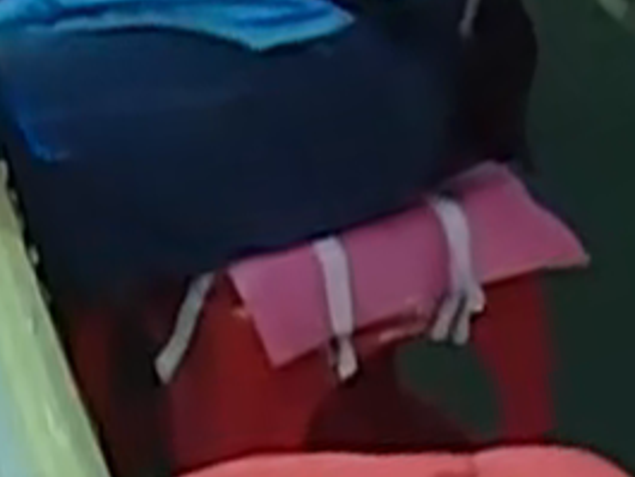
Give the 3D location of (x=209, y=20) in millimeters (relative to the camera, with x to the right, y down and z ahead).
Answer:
(-67, -135, 1188)

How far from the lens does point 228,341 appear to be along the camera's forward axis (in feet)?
4.151

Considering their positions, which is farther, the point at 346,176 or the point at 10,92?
the point at 346,176

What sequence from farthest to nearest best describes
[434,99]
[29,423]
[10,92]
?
[434,99] > [10,92] > [29,423]

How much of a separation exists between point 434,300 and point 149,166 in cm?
20.9

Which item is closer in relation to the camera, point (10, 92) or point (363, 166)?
point (10, 92)

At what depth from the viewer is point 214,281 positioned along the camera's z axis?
123.4 centimetres

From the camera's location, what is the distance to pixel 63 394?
618 millimetres

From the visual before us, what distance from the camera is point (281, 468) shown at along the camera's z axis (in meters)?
1.033

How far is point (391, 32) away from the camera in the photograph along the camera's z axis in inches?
48.29

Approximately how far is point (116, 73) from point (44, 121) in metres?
0.055

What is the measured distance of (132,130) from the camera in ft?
4.004

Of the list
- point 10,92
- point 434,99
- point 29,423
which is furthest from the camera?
point 434,99

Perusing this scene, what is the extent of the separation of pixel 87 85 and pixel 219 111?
0.317 ft

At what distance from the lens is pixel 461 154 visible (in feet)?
4.825

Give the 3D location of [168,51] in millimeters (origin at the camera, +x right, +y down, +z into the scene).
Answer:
(-93, -117, 1202)

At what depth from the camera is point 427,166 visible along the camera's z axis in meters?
1.473

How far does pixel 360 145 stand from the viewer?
4.552ft

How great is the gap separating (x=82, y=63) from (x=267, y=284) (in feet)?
0.601

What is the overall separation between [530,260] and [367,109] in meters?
0.152

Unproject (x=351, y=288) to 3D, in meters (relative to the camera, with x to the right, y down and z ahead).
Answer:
(0.022, 0.033, 1.252)

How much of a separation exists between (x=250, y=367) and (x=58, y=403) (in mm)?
674

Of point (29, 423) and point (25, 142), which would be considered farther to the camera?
point (25, 142)
